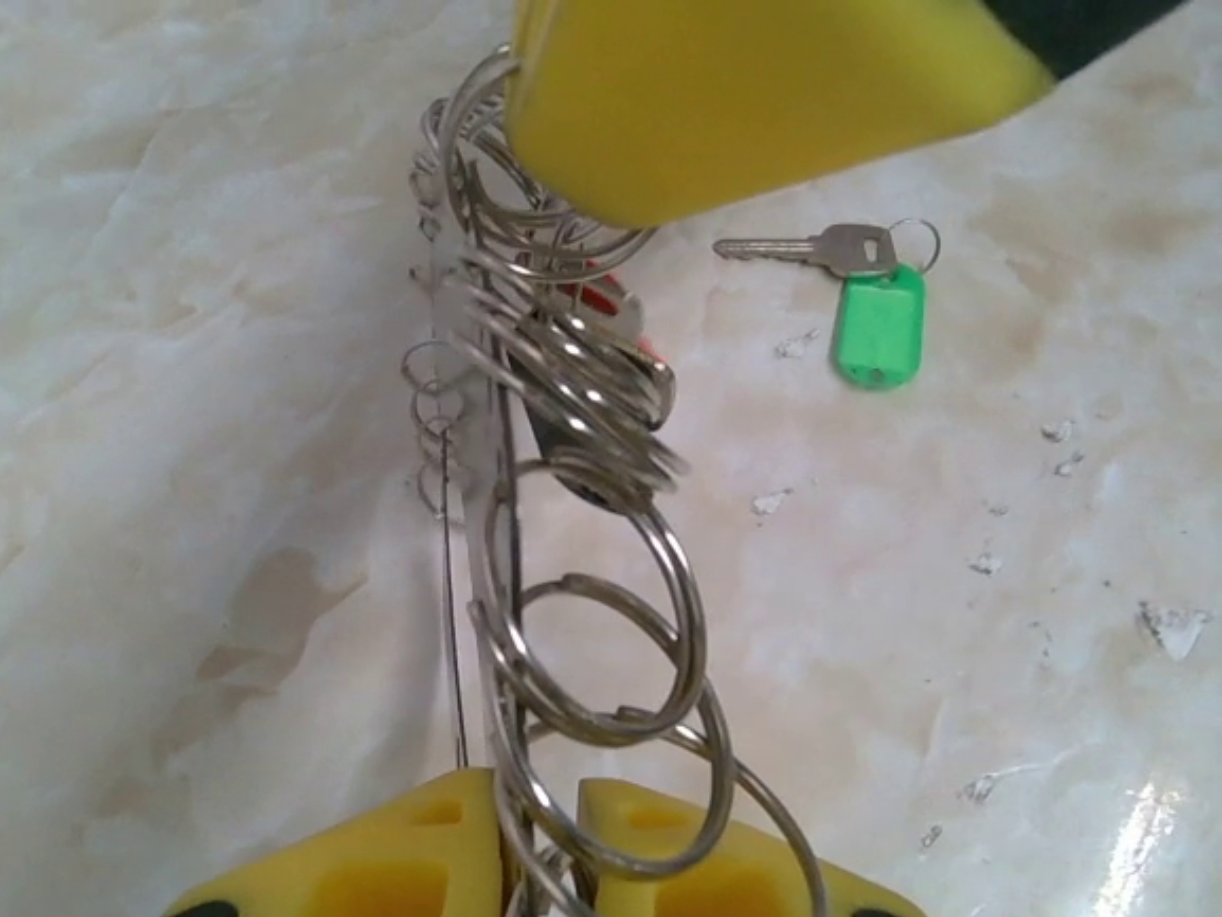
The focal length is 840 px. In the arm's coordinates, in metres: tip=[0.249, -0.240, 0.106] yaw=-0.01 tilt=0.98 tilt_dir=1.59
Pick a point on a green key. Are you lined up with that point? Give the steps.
Green key: pixel (877, 344)
Where the gripper would land if lowered vertically: (556, 898)
Offset right in the picture ~ 0.090 m
Offset up in the picture ~ 0.140 m
Picture right, in the arm's axes = (cos(yaw), sin(yaw)) = (cos(-0.01), sin(-0.01)) = (1.000, -0.010)
Picture up, in the arm's axes = (-sin(yaw), cos(yaw)) = (0.010, 1.000)
Move = offset right * picture right + offset up * picture up = 0.090 * (1.000, -0.010) + 0.140 * (0.010, 1.000) = (0.091, 0.139) m
New position = tip + move = (0.249, -0.240) + (0.091, 0.139) = (0.340, -0.101) m
Distance to move = sqrt(0.091**2 + 0.139**2) = 0.166 m
Lined up (within 0.02 m)? 0.166 >= 0.02, so no
